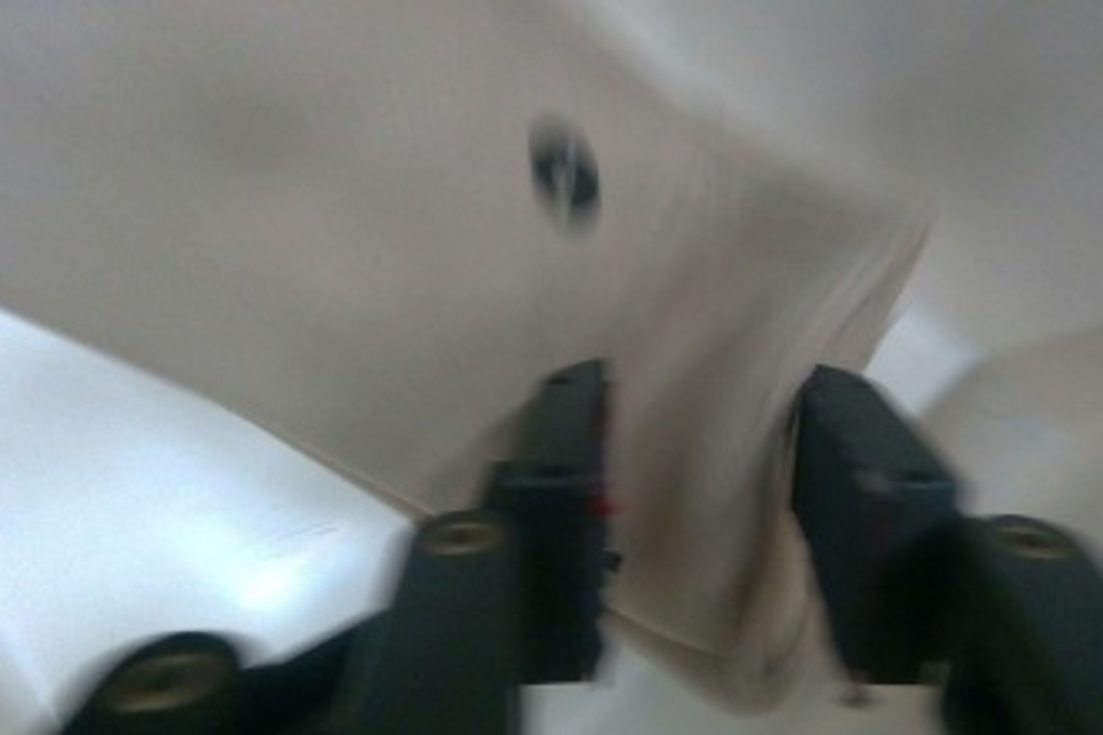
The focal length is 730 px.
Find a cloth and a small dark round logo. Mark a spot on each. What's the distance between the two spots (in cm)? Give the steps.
Cloth: pixel (235, 192), depth: about 12.6 cm
Small dark round logo: pixel (563, 162), depth: about 13.5 cm
Offset in the image plane: about 5.7 cm
Depth offset = 13.5 - 12.6 = 0.9 cm
Total distance = sqrt(offset in the image plane^2 + depth offset^2) = sqrt(5.7^2 + 0.9^2) = 5.8 cm
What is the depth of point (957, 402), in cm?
16.7
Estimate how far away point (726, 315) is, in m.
0.124
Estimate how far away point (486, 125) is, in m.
0.131
